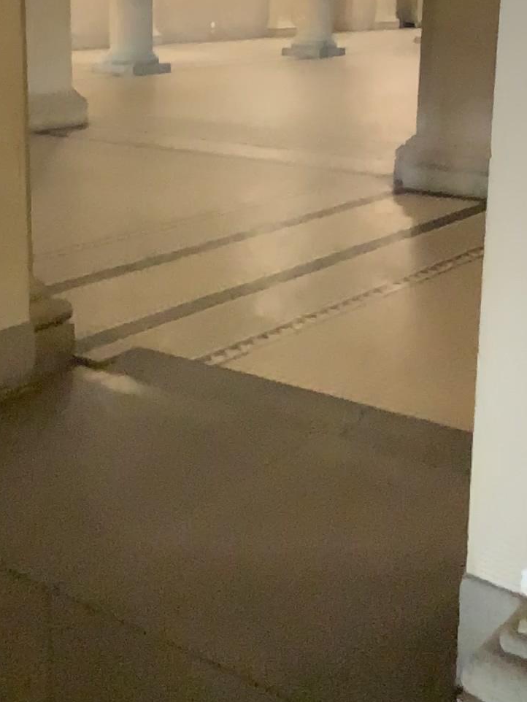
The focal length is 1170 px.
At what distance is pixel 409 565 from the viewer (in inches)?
104

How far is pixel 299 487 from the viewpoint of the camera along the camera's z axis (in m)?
3.02

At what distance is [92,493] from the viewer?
2962mm

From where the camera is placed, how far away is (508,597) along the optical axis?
208cm

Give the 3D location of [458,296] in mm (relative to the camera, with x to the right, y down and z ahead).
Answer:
(755, -213, 4564)

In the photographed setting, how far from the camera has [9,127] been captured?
3.32 m

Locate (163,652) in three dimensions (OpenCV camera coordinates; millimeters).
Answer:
(-193, 570, 2302)

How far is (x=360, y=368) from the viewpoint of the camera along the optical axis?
12.7ft

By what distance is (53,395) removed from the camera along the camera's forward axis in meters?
3.62

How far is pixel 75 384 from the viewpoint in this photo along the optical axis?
371 centimetres

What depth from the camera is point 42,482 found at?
3013 mm

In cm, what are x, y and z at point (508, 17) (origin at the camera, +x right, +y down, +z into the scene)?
(42, -57, 195)
